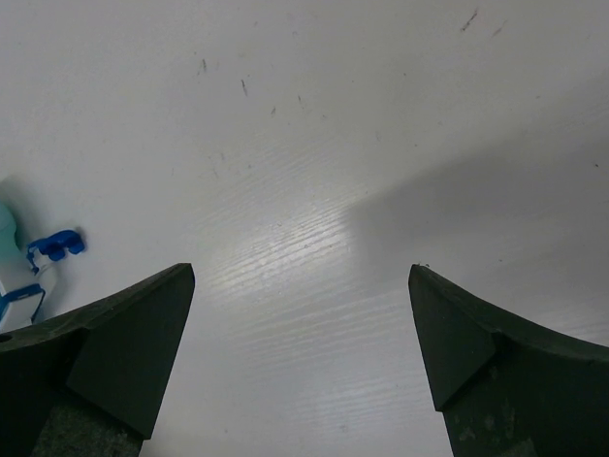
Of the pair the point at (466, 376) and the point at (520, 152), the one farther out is the point at (520, 152).
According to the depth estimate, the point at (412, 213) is 23.7 cm from the camera.
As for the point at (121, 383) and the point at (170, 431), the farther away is the point at (170, 431).
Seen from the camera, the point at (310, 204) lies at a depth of 26.0 cm.
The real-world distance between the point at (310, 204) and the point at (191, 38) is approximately 15.1 cm.
